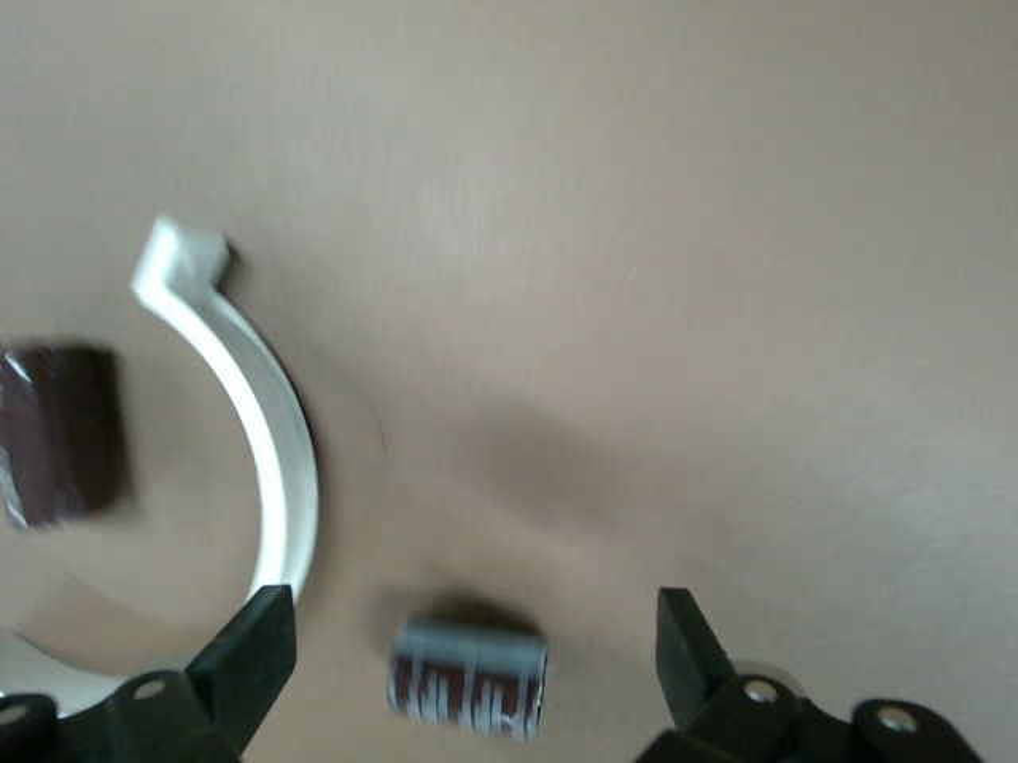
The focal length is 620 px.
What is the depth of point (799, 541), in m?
0.194
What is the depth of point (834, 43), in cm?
18.0
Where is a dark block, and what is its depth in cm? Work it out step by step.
Location: (61, 433)
Edge pixels: (62, 345), (62, 522)
Apparent span = 522 - 345 = 177 px
True span ≈ 5.9 cm
Depth = focal length × true span / apparent span = 620 × 5.9 / 177 = 20.7 cm
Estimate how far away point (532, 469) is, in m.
0.203
